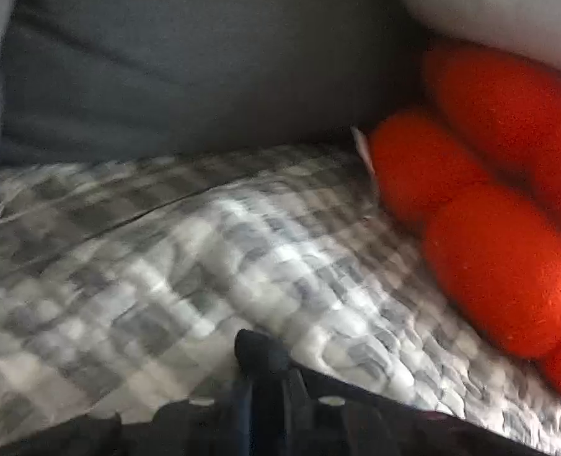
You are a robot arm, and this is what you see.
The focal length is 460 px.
(1) Need depth of the pale grey pillow at [548, 2] from the camera.
A) 13.3 cm
B) 24.4 cm
C) 44.7 cm
D) 81.8 cm
Solution: B) 24.4 cm
(2) For this image, is the camera closer to the checked blanket at [83, 281] or not, when compared with the orange plush cushion at [548, 219]?
A) No
B) Yes
Solution: B) Yes
(3) How far is the spot at [139, 307] from where the picture was taken?
A) 9.1 cm
B) 4.8 cm
C) 32.7 cm
D) 17.3 cm
Solution: D) 17.3 cm
(4) please estimate depth for the spot at [51, 27]
A) 74.8 cm
B) 18.4 cm
C) 29.4 cm
D) 46.9 cm
Solution: B) 18.4 cm
(5) Do you think the spot at [183, 380] or the spot at [259, 257] is closer to the camera?
A) the spot at [183, 380]
B) the spot at [259, 257]
Solution: A) the spot at [183, 380]
(6) Of the spot at [129, 2] and the spot at [486, 195], which is a longer way from the camera?
A) the spot at [486, 195]
B) the spot at [129, 2]
Solution: A) the spot at [486, 195]
(7) the depth at the spot at [400, 30]?
A) 35.1 cm
B) 12.2 cm
C) 59.4 cm
D) 20.7 cm
Solution: A) 35.1 cm
(8) Give me the direct distance from the checked blanket at [83, 281] to the orange plush cushion at [548, 219].
A) 62.5 cm
B) 31.0 cm
Solution: B) 31.0 cm
